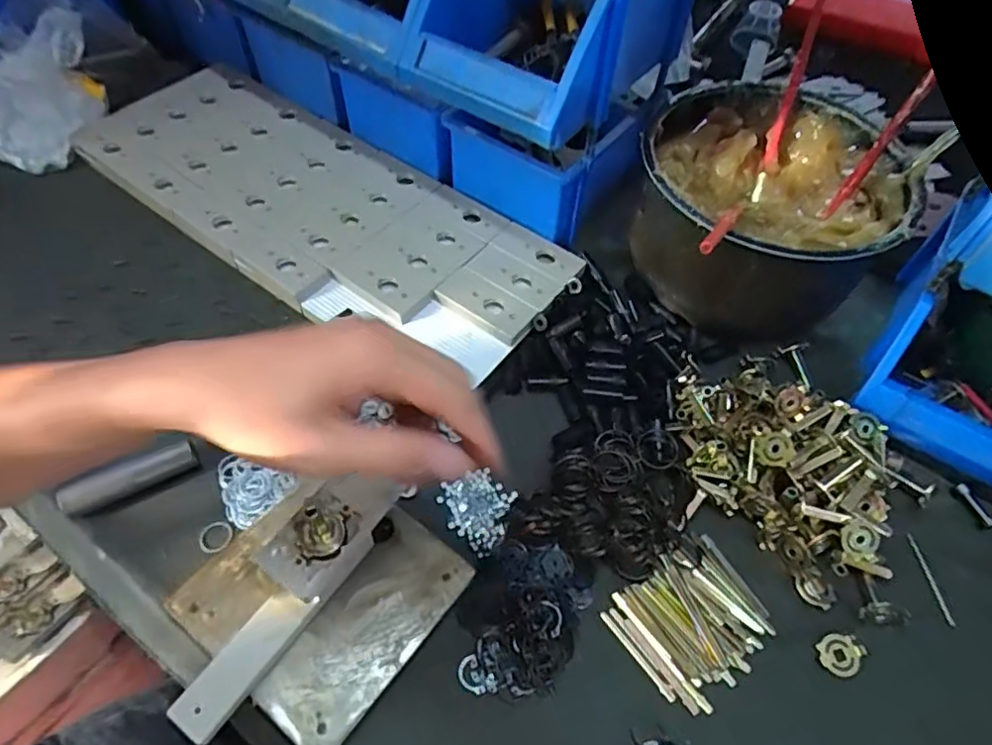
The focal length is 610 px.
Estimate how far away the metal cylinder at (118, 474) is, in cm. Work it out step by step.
Edge pixels: (58, 507), (194, 451)
Physical span ≈ 11.2 cm
Span in pixels = sqrt((194 - 58)^2 + (507 - 451)^2) = 147 px
Depth = focal length * physical span / span in pixels = 610 * 11.2 / 147 = 46.5 cm
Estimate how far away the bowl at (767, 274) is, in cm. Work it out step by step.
Edge pixels: (640, 139), (861, 281)
Physical span ≈ 25.0 cm
Span in pixels = sqrt((861 - 640)^2 + (281 - 139)^2) = 263 px
Depth = focal length * physical span / span in pixels = 610 * 25.0 / 263 = 58.0 cm
